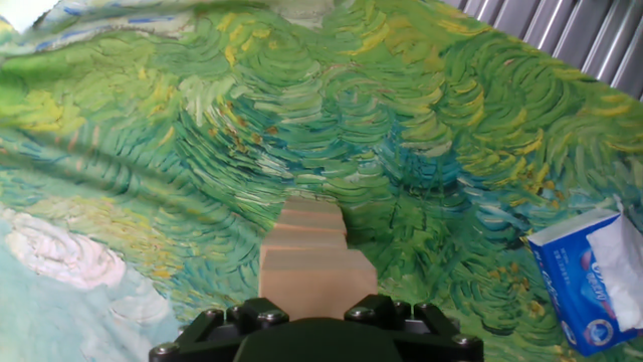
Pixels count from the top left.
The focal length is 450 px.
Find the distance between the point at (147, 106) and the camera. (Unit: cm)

53.7 centimeters

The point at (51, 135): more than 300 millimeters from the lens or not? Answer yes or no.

Yes

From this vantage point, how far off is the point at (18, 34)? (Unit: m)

0.526 meters

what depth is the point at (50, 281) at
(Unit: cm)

54.7 centimeters

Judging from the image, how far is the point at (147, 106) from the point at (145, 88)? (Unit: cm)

2.0 centimeters

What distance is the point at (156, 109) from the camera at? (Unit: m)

0.537 meters

